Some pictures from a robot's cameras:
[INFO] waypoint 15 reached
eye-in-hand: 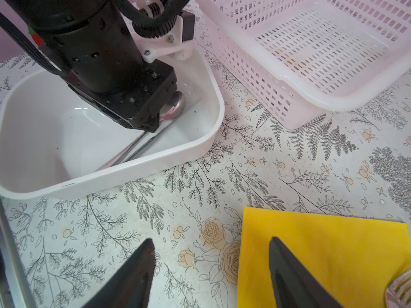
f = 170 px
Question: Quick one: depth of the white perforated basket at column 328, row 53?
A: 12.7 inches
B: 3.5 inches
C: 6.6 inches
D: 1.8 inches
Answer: A: 12.7 inches

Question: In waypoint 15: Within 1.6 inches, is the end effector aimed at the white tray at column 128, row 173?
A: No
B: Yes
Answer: A: No

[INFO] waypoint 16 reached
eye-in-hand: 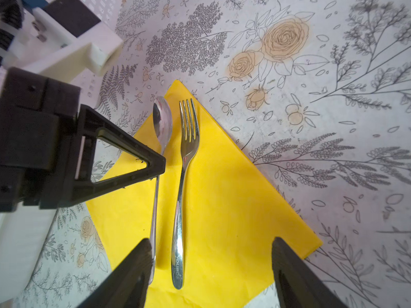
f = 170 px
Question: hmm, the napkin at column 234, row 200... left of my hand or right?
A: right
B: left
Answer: A: right

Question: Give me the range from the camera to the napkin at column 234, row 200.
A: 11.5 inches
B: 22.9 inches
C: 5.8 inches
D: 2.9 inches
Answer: C: 5.8 inches

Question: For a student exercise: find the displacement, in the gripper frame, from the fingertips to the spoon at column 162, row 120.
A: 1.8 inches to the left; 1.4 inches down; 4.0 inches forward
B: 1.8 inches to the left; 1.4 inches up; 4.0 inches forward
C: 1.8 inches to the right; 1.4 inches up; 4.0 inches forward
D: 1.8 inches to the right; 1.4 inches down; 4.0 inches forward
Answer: B: 1.8 inches to the left; 1.4 inches up; 4.0 inches forward

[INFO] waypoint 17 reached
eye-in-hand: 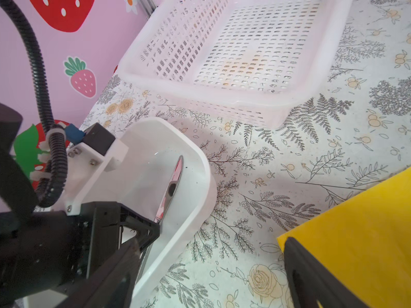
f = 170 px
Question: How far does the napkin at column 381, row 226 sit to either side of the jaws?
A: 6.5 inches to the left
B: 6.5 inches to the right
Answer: B: 6.5 inches to the right

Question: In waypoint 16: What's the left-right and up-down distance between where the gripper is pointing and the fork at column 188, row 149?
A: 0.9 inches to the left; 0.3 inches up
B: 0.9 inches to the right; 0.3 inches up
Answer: A: 0.9 inches to the left; 0.3 inches up

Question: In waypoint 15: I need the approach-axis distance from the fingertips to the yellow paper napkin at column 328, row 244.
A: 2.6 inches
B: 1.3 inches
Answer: A: 2.6 inches

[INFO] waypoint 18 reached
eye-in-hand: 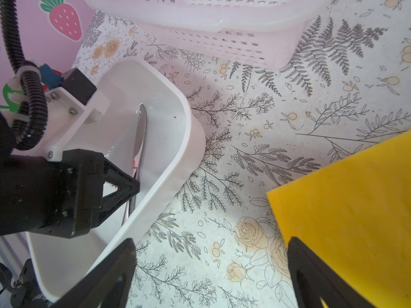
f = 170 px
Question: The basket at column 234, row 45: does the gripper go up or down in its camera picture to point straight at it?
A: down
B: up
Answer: B: up

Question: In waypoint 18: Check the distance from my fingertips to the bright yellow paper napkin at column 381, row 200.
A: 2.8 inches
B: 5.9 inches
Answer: B: 5.9 inches

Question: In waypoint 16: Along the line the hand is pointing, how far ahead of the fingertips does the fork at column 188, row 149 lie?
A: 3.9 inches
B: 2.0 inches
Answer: A: 3.9 inches

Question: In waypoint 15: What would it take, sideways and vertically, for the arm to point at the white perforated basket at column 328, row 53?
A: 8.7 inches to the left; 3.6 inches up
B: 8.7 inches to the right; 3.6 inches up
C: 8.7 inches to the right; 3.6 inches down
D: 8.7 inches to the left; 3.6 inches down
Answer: B: 8.7 inches to the right; 3.6 inches up

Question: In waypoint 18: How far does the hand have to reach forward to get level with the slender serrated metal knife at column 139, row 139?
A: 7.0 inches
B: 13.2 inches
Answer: A: 7.0 inches

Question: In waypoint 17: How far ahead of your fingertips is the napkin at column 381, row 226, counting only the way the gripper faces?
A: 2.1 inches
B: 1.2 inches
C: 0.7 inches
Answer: A: 2.1 inches

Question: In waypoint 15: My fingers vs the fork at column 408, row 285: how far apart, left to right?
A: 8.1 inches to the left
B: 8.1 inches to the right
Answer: B: 8.1 inches to the right

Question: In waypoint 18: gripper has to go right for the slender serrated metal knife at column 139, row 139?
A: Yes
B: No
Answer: B: No

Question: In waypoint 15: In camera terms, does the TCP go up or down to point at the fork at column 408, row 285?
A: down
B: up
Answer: A: down

